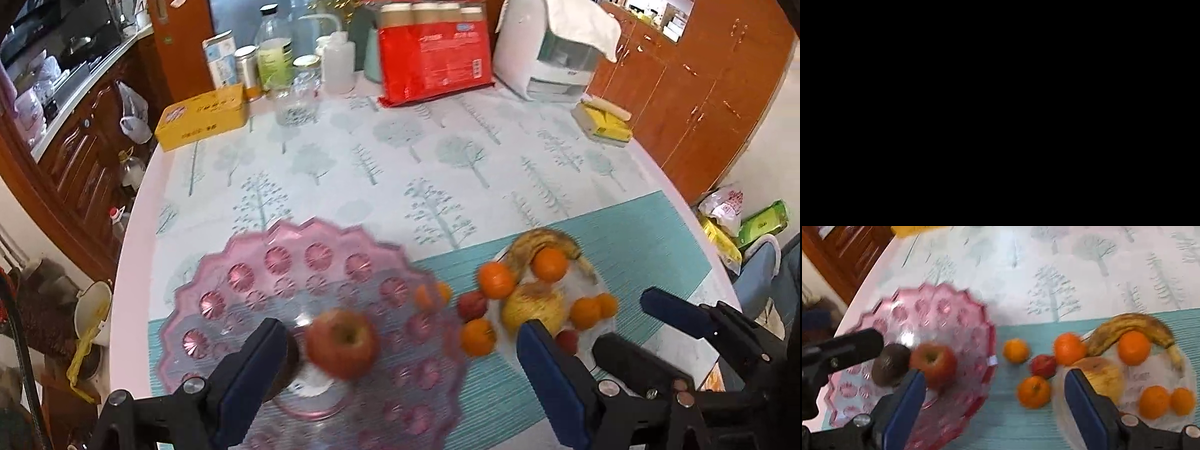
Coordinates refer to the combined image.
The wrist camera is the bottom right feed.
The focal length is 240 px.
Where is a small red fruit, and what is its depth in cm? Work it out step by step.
Location: (1042, 365)
Edges: (1030, 362), (1056, 368)
Span in pixels = √((1056 - 1030)² + (368 - 362)²) = 27 px
Physical span ≈ 3.4 cm
Distance from the camera = focal length × physical span / span in pixels = 240 × 3.4 / 27 = 30.2 cm
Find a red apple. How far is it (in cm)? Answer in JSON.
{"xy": [933, 359], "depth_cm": 29.8}
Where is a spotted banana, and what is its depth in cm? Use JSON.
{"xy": [1130, 325], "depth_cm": 28.5}
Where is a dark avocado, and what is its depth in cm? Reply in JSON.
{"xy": [890, 364], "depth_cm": 31.4}
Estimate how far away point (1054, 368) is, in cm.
29.2
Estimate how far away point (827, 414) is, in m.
0.33
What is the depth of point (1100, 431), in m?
0.06
